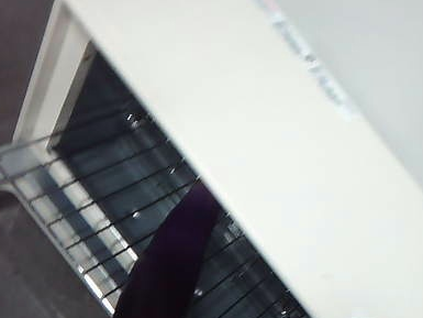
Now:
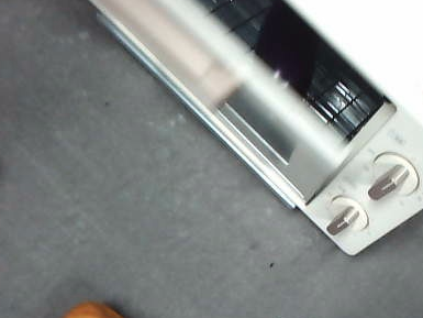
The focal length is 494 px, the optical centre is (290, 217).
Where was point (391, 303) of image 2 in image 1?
out of view
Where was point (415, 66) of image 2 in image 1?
[353, 304]
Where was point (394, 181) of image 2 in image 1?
out of view
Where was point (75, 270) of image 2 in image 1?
out of view
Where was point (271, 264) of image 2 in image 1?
out of view
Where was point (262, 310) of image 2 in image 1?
out of view
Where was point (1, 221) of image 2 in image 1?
out of view
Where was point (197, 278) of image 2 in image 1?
out of view
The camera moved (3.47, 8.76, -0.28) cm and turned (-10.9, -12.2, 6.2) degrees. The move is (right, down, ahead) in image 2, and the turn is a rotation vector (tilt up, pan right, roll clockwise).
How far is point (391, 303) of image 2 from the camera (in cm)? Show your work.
In image 1: out of view, so can't triangulate
Estimated depth: about 49.7 cm
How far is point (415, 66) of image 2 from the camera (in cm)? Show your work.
In image 1: (353, 304)
Lens distortion: small
Corrected for the turn = (353, 304) rotated by (10.9, 12.2, -6.2) degrees = (467, 198)
Disparity in y = 198 - 66 = 132 px
Pixels from centre = 198 - 217 = -19 px
Depth = (focal length * move down - pixels from centre * move ahead) / disparity = (494 * 8.76 - (-19) * (-0.28)) / 132 = (4327.44 - 5.32) / 132 = 4322.12 / 132 = 32.7 cm
